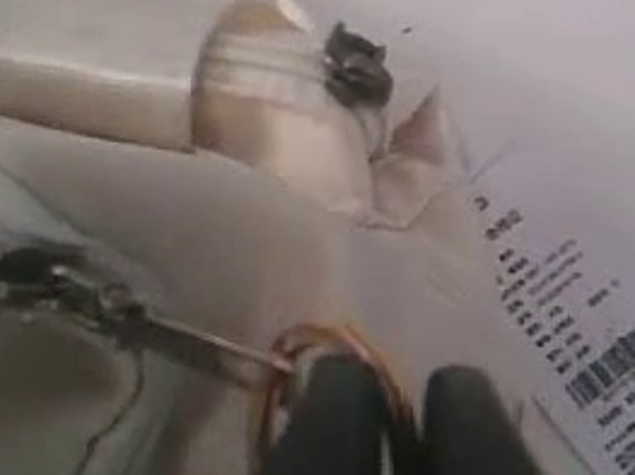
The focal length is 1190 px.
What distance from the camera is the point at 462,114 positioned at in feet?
1.165

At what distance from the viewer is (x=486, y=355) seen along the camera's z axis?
0.338 metres

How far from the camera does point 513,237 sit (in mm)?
348

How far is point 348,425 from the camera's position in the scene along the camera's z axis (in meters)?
0.102

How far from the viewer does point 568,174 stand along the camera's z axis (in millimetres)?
351
